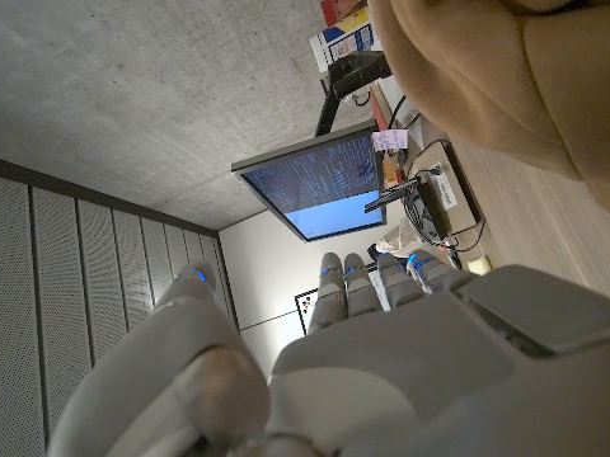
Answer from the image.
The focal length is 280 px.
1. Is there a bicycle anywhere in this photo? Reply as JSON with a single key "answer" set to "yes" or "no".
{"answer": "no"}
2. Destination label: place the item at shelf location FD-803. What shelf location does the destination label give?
FD-803
3. Checking: how far is pixel column 83, row 291 from my camera right now? Reply in plain English.
Maybe 1.419 meters.
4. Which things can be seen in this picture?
A robotic hand, a monitor, cables, a small pink note, tan fabric, a wooden surface, a concrete surface and perforated panels are in view.
5. Depth reading at pixel column 101, row 80? Reply in plain English.
About 1.114 meters from the camera.
6. i need the depth for pixel column 131, row 29
Reply in plain English.
Pixel column 131, row 29 sits about 0.983 meters away.
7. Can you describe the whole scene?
A grey robotic hand with blue accents reaches into an indoor workspace that appears tilted on its side. Beyond it are a monitor that is switched on, a wooden surface with cables and assorted items, and a tan fabric item near the camera. A bare concrete surface and perforated grey panels surround the area.
8. closest to cam between the point located at column 562, row 88 and pixel column 254, row 187? Reply in plain English.
The point located at column 562, row 88 is closest.
